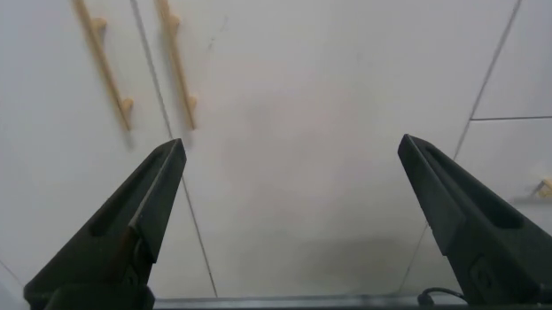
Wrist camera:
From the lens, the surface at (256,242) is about 0.521 meters away.
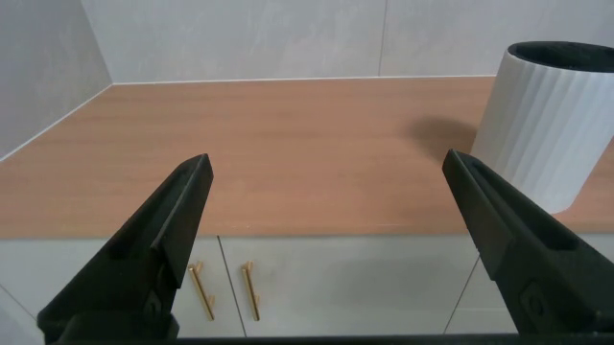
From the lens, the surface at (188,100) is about 0.792 meters away.
